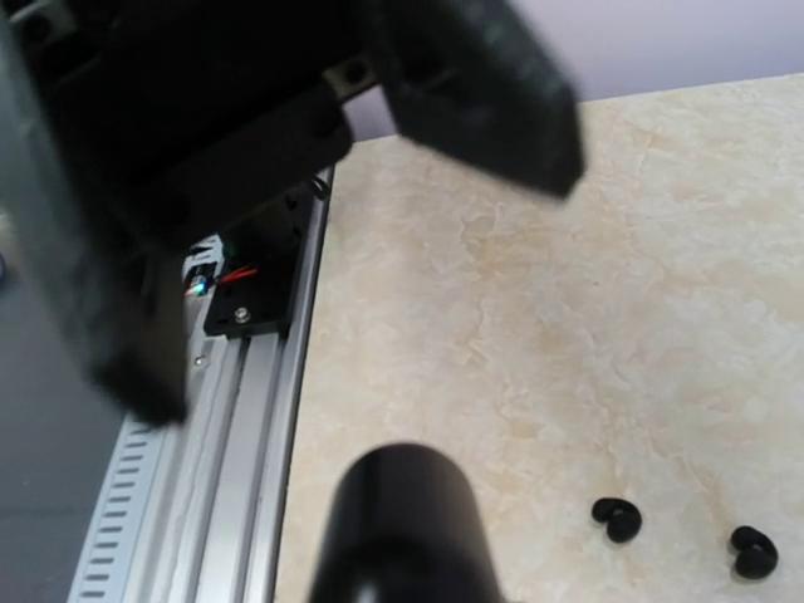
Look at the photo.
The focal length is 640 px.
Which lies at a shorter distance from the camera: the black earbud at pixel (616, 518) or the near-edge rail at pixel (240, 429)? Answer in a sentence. In this photo, of the black earbud at pixel (616, 518) and the near-edge rail at pixel (240, 429), the one closer to the camera is the black earbud.
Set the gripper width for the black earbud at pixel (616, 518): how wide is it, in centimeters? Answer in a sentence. Width-wise, the black earbud at pixel (616, 518) comes in at 2.6 centimeters.
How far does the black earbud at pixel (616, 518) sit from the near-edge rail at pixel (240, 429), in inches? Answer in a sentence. Between the near-edge rail at pixel (240, 429) and the black earbud at pixel (616, 518), the distance is 9.4 inches.
